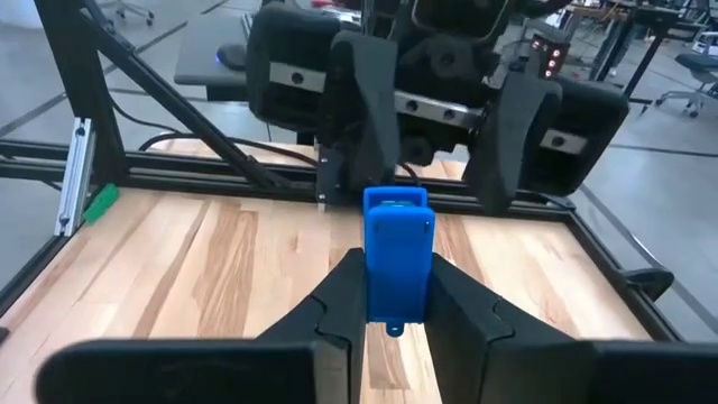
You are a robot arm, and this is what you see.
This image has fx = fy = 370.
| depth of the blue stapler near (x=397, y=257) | 9.2 centimetres |
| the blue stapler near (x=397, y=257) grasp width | 1.6 centimetres |
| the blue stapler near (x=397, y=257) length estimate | 4.1 centimetres |
